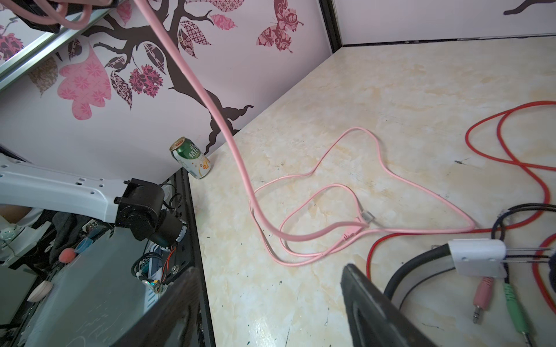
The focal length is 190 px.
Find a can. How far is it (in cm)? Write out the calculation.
Pixel: (186, 152)
Opposite edges: (175, 142), (206, 173)
Size in pixels = √((206 - 175)² + (173 - 142)²) = 44 px
True size ≈ 11.9 cm
Depth = focal length · true size / size in pixels = 190 · 11.9 / 44 = 51.4 cm
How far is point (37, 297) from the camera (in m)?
0.568
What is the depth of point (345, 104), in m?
0.481
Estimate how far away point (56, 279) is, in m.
0.620
